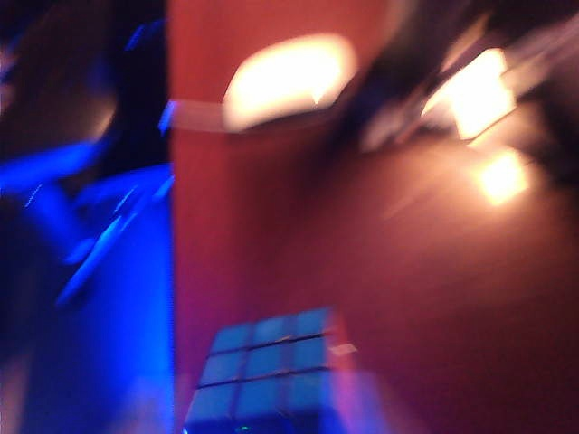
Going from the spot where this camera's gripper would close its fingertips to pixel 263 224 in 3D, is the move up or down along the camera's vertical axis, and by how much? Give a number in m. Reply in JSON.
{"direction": "up", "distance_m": 0.030}

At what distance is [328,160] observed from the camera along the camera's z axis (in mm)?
354

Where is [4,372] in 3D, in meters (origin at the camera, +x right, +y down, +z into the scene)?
(-0.800, 0.432, 1.133)

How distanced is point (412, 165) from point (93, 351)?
42.53 inches

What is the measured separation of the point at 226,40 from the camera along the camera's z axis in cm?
43.1

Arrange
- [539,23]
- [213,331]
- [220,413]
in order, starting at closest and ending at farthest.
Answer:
1. [220,413]
2. [213,331]
3. [539,23]

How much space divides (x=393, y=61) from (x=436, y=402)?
290mm

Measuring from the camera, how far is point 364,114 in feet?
1.199

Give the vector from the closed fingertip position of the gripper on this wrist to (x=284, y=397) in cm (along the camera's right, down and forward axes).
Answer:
(0.5, 2.8, 5.3)

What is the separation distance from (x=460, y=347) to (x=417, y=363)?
0.100 feet

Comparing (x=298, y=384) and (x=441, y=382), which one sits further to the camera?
(x=441, y=382)

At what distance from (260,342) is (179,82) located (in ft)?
1.052

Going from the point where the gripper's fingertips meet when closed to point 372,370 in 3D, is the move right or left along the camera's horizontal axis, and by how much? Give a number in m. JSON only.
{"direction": "right", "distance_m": 0.062}

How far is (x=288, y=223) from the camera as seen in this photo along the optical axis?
1.105ft

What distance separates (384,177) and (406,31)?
0.126 meters

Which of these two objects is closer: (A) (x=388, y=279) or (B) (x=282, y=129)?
(A) (x=388, y=279)

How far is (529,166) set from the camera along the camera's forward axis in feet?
1.052

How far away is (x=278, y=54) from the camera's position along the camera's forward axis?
388 millimetres

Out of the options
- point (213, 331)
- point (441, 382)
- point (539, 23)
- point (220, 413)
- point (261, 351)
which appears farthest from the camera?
point (539, 23)

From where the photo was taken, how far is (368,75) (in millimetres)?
383

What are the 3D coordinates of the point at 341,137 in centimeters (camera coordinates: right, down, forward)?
(4.1, -6.8, 36.1)

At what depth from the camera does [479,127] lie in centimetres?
33.9

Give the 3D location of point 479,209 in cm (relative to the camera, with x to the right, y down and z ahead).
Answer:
(14.1, -0.5, 31.6)

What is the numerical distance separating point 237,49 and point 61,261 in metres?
1.072

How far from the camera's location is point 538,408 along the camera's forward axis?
0.258 meters

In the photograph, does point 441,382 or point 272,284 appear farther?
point 272,284

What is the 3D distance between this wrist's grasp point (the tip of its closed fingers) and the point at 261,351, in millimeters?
81
